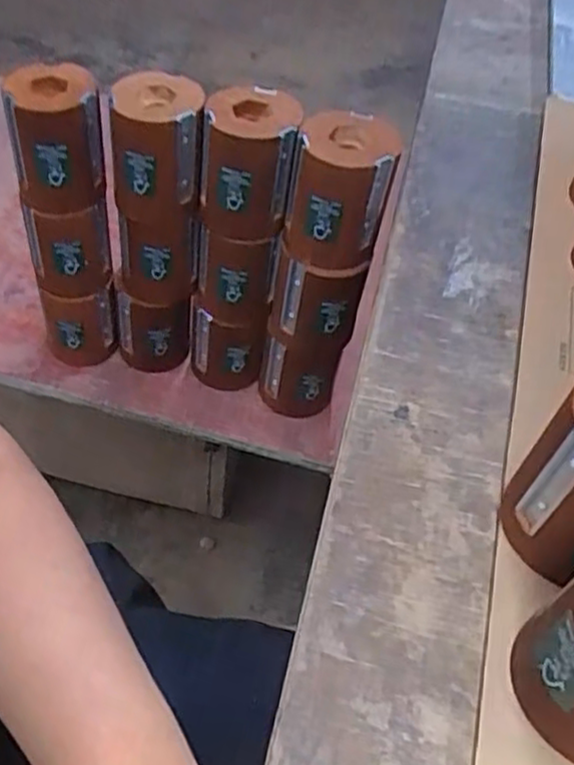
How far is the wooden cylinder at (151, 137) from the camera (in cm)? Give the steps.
Edges: (156, 70), (156, 221)
Actual size ≈ 12.7 cm
Apparent size = 221 − 70 = 151 px
Focal length ≈ 710 px
Depth = focal length × actual size ÷ apparent size = 710 × 12.7 ÷ 151 = 59.7 cm
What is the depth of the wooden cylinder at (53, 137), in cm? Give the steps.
Edges: (40, 63), (65, 213)
Actual size ≈ 13.2 cm
Apparent size = √((65 − 40)² + (213 − 63)²) = 152 px
Depth = focal length × actual size ÷ apparent size = 710 × 13.2 ÷ 152 = 61.7 cm
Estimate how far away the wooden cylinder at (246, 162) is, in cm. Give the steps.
Edges: (259, 87), (228, 237)
Actual size ≈ 12.9 cm
Apparent size = √((259 − 228)² + (237 − 87)²) = 153 px
Depth = focal length × actual size ÷ apparent size = 710 × 12.9 ÷ 153 = 59.9 cm
